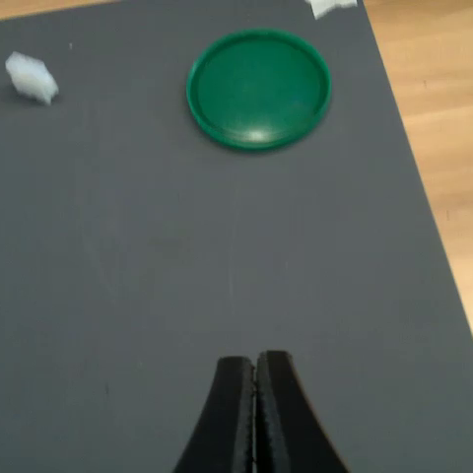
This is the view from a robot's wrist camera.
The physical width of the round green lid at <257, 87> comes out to 9 cm.
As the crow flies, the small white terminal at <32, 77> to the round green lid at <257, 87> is 14 cm.
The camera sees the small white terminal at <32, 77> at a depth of 37 cm.
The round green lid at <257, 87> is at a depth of 37 cm.
